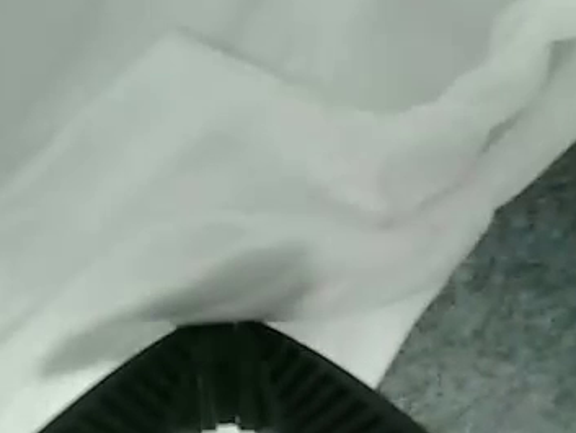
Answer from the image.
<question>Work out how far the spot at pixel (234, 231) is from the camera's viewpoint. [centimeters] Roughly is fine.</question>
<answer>15 cm</answer>
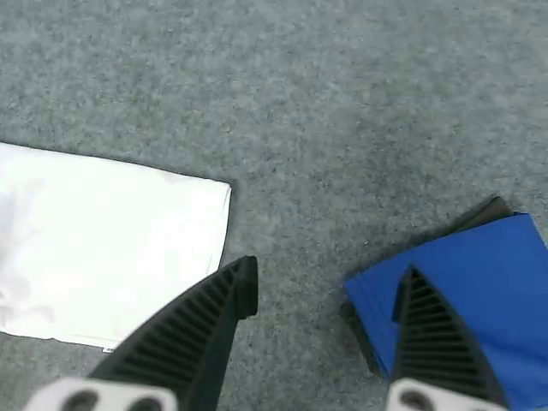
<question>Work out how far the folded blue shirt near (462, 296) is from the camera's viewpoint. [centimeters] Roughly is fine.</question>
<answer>30 cm</answer>
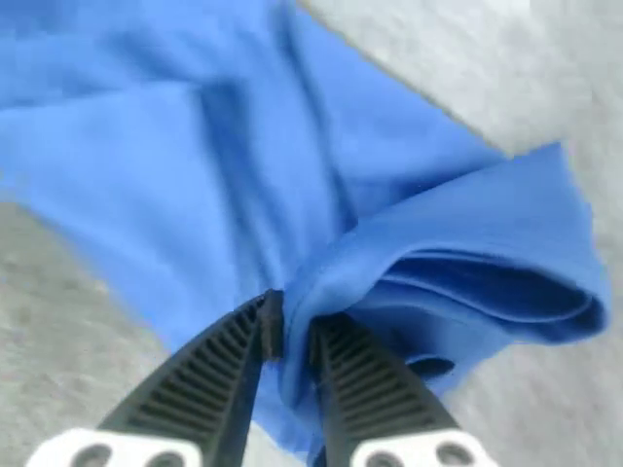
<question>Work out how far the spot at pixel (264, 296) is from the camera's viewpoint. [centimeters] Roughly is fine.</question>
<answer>13 cm</answer>
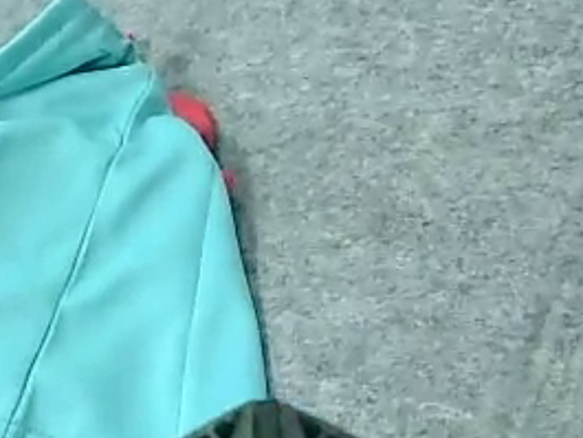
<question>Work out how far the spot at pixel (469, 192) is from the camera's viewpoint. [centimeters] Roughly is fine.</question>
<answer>35 cm</answer>
